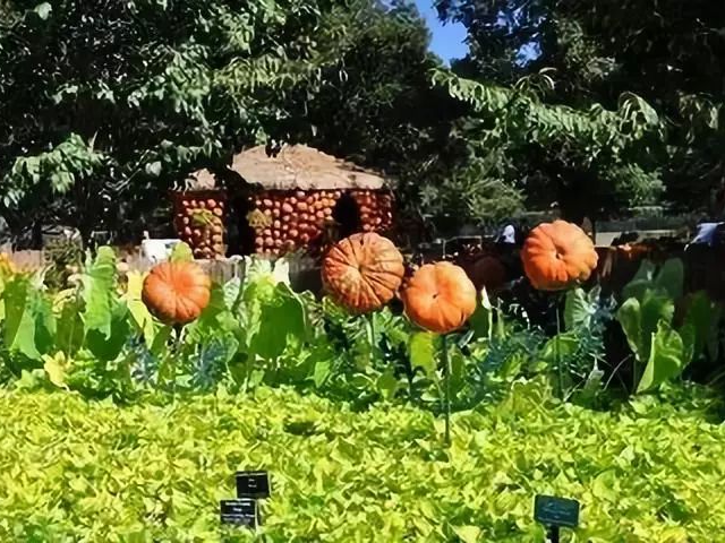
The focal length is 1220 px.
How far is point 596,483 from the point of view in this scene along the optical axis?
290cm

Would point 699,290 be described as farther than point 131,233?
No

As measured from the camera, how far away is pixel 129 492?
10.1ft

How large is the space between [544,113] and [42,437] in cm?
366

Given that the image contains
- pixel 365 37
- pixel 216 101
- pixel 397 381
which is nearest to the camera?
pixel 397 381

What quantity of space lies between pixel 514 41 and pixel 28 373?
82.8 ft

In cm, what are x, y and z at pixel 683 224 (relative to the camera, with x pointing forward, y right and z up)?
(2938, 771, 113)

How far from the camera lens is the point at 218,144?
1080 centimetres

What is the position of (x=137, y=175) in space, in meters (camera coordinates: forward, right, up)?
(11.06, -2.04, 0.87)

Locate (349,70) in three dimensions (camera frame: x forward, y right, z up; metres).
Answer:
(12.01, -0.13, 1.97)

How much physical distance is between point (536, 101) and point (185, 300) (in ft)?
8.92

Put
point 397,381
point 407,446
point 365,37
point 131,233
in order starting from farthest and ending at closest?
point 131,233 > point 365,37 > point 397,381 > point 407,446

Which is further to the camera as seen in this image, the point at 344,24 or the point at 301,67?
the point at 344,24

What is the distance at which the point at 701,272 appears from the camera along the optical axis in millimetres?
5989

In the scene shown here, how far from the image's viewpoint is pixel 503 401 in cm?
431

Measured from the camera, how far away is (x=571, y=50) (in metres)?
17.7

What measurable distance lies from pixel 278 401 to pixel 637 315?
57.0 inches

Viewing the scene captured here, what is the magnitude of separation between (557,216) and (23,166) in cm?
1880

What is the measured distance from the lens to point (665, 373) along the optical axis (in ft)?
14.9

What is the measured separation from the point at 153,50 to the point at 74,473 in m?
7.83

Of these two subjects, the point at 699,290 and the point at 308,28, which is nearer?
the point at 699,290

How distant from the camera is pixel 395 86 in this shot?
1663cm

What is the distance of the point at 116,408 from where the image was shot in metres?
4.57
